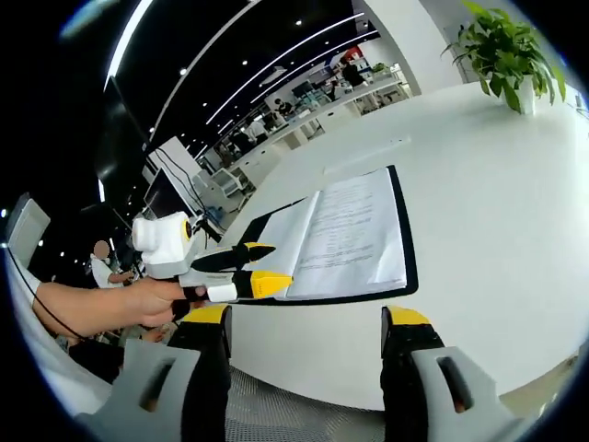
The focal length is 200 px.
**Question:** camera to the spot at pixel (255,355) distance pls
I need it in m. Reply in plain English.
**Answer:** The z-distance from the camera to the spot at pixel (255,355) is 0.247 m.

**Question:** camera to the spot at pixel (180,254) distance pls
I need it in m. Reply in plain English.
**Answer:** The z-distance from the camera to the spot at pixel (180,254) is 0.182 m.

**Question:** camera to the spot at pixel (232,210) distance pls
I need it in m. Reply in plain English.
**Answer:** The z-distance from the camera to the spot at pixel (232,210) is 3.650 m.

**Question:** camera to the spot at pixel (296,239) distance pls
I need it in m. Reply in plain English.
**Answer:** The z-distance from the camera to the spot at pixel (296,239) is 0.402 m.

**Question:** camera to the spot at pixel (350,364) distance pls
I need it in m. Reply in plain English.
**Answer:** The z-distance from the camera to the spot at pixel (350,364) is 0.172 m.

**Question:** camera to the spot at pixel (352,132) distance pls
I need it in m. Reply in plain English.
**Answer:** The z-distance from the camera to the spot at pixel (352,132) is 0.798 m.

